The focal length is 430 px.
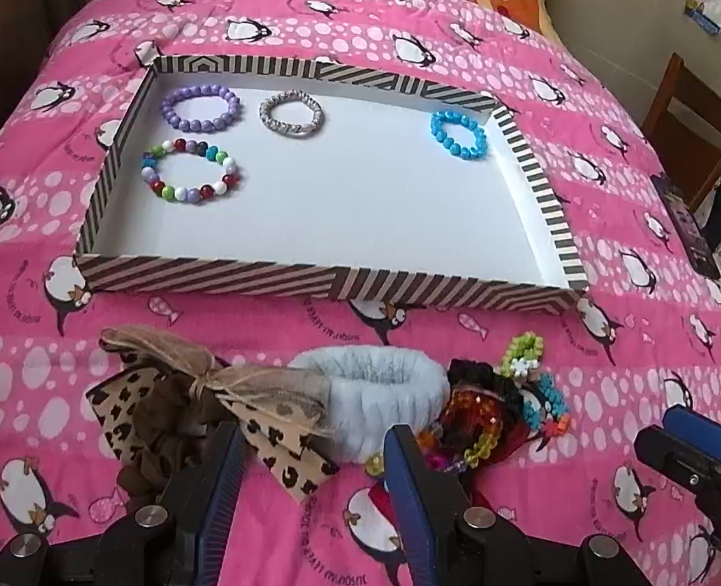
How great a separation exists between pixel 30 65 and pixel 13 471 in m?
0.628

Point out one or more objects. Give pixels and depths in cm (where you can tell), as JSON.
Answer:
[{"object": "purple bracelet", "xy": [200, 109]}, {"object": "white fluffy scrunchie", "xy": [377, 399], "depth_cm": 18.9}, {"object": "blue bracelet", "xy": [459, 136]}, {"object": "wooden chair", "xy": [695, 130]}, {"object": "silver bracelet", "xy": [292, 113]}, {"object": "striped tray", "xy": [317, 287], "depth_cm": 24.2}]

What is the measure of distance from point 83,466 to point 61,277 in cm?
12.1

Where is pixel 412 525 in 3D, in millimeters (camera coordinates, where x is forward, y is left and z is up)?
(83, -12, -49)

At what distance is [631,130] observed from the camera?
53.2cm

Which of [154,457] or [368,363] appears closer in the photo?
[154,457]

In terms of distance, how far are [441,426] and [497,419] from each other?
3.5cm

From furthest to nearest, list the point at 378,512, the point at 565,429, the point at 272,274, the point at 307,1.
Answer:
the point at 307,1
the point at 565,429
the point at 272,274
the point at 378,512

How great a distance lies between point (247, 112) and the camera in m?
0.335

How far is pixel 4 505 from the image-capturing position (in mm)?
145

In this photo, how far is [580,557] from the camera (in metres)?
0.065

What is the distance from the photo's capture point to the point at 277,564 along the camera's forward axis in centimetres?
17.4

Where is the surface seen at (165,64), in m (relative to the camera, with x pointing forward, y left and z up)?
(0.316, 0.165, 0.208)

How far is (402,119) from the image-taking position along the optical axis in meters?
0.380

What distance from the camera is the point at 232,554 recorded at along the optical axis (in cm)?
17.1

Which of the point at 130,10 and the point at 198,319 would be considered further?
the point at 130,10

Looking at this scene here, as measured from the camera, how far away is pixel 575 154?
1.493 feet

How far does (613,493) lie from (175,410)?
0.283 meters
